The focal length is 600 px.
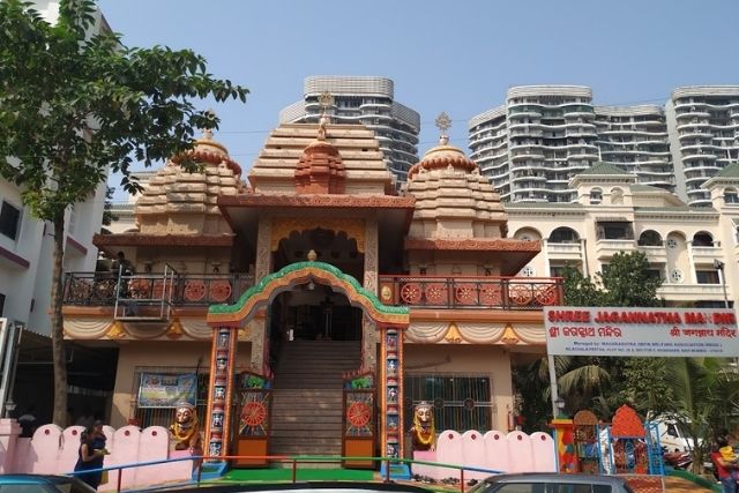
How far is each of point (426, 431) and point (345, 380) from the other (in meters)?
1.94

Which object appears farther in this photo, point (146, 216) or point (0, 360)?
point (146, 216)

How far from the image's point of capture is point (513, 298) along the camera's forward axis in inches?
589

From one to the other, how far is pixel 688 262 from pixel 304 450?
1627 inches

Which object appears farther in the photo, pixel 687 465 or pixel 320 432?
pixel 687 465

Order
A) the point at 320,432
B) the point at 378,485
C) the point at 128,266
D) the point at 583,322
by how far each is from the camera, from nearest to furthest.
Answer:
the point at 378,485
the point at 583,322
the point at 320,432
the point at 128,266

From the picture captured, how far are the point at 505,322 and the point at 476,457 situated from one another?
408 centimetres

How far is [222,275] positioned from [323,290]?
5.94 meters

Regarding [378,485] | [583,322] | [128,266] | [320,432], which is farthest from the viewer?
[128,266]

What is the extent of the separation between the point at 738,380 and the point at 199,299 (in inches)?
502

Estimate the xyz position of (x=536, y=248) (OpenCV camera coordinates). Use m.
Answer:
(4.61, 0.06, 16.58)

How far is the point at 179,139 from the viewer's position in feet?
42.6

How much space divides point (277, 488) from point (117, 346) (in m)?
13.6

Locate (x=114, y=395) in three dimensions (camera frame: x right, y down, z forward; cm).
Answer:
(-631, 369, 1487)

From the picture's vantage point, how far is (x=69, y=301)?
1480 cm

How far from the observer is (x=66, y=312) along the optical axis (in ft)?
47.9

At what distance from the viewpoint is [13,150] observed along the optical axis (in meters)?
12.0

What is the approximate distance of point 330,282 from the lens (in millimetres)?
12781

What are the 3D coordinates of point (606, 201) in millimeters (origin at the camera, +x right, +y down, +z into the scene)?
(18512, -3513, 46781)

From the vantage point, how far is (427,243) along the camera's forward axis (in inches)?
659

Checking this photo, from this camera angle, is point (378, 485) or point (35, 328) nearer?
point (378, 485)

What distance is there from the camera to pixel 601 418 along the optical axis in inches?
856

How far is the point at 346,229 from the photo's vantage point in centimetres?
1543
